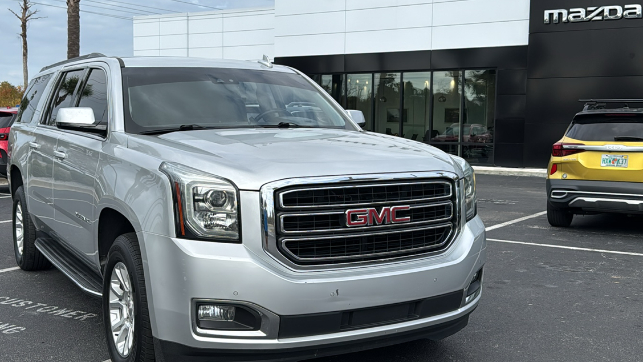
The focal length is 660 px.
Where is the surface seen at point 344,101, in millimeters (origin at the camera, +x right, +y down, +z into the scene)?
(883, -3118, 26158)

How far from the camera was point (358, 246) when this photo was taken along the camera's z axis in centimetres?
340

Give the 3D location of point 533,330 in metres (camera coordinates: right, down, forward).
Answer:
(1.51, 1.07, 4.82)

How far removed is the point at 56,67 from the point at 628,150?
6.89m

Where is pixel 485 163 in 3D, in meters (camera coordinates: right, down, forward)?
(5.74, -0.63, 23.34)

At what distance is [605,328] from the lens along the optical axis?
492 cm

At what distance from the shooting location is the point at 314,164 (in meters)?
3.34

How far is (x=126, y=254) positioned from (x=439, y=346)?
2.14 m

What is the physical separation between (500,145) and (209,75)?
19323 mm

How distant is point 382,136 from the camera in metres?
4.61

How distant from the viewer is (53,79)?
598 cm

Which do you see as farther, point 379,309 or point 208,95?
point 208,95

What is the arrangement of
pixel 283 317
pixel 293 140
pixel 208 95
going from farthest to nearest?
pixel 208 95, pixel 293 140, pixel 283 317

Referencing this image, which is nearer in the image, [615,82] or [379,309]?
[379,309]

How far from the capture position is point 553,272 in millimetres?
6729

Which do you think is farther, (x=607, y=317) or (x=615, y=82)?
(x=615, y=82)

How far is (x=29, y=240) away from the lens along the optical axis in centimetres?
617

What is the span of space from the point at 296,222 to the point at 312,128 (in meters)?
1.55

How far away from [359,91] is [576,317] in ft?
69.1

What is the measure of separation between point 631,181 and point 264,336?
22.7 feet

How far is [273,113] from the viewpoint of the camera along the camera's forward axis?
187 inches

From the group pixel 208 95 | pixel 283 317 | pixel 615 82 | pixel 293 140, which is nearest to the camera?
pixel 283 317

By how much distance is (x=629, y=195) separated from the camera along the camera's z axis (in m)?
8.56
